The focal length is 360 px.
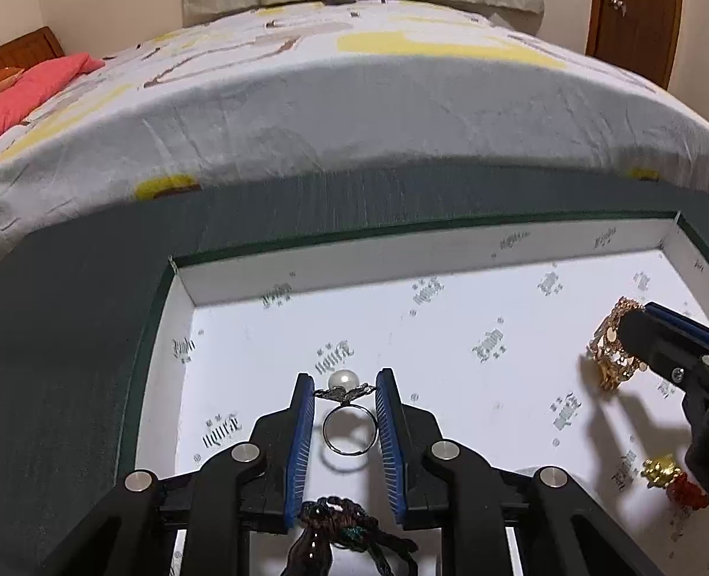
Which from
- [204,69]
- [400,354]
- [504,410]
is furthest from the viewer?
[204,69]

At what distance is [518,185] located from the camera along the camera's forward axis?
0.284 metres

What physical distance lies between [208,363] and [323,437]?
6.6 centimetres

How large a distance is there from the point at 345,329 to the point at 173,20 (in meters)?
1.852

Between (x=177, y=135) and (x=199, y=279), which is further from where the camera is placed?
(x=177, y=135)

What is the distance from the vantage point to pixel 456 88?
0.288 meters

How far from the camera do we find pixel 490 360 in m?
0.151

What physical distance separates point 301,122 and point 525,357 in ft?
0.891

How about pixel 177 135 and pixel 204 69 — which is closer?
pixel 177 135

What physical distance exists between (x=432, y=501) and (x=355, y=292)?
12.5 cm

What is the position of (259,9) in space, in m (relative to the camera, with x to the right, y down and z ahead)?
(-0.401, -1.213, 1.161)

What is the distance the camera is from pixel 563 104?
0.949 ft

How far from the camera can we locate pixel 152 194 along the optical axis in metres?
0.321

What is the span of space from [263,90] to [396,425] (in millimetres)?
311

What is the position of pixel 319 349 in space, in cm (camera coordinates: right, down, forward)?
(-1.6, 2.8, 16.0)

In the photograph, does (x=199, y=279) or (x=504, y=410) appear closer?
(x=504, y=410)

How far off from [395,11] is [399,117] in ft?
2.501

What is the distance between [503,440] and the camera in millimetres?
127

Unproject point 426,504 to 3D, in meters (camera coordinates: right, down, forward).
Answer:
(0.015, 0.045, 0.064)

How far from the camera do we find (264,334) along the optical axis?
16.7 cm

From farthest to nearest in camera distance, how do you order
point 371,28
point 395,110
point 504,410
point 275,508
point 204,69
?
point 371,28, point 204,69, point 395,110, point 504,410, point 275,508

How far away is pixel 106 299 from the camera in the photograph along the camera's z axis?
206 mm

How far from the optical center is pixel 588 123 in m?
0.297
